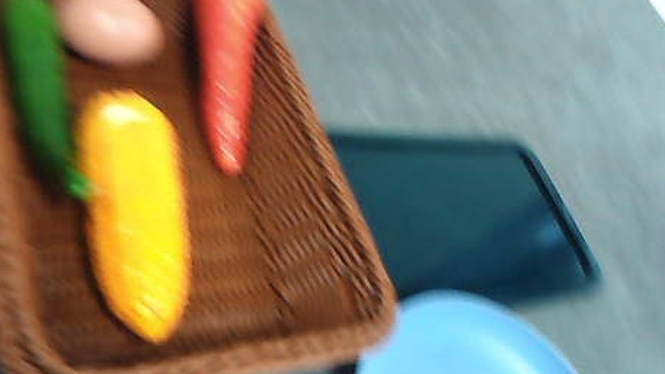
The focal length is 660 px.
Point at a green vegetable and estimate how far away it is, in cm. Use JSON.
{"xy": [38, 80], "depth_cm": 35.4}
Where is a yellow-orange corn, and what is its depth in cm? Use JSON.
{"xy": [137, 213], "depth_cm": 32.0}
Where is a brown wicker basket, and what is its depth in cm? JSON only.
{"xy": [322, 256], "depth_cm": 37.9}
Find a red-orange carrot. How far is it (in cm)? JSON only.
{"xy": [226, 53], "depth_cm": 41.4}
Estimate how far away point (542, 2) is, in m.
0.829
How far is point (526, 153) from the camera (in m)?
0.620
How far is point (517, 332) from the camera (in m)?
0.465
